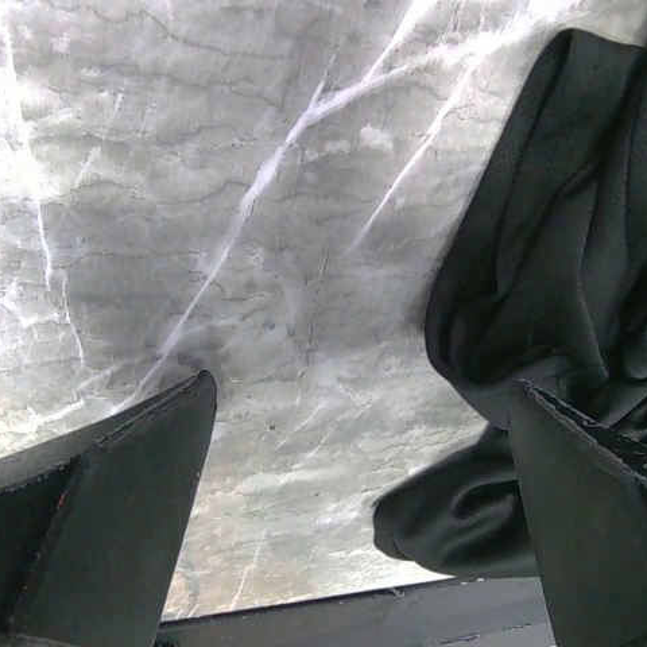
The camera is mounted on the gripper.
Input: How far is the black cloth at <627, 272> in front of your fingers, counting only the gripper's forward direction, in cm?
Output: Approx. 3.0 cm
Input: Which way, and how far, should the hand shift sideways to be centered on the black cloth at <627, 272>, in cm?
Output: 7.8 cm right
